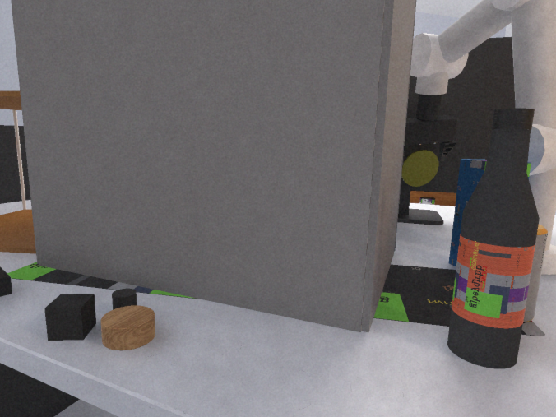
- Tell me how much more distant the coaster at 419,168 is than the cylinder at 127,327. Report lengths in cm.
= 53.9
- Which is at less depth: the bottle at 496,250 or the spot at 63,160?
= bottle at 496,250
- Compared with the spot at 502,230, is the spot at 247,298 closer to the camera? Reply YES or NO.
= NO
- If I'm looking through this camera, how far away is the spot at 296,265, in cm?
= 42.2
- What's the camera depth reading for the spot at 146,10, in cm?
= 43.9
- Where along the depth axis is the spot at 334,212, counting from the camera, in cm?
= 39.6
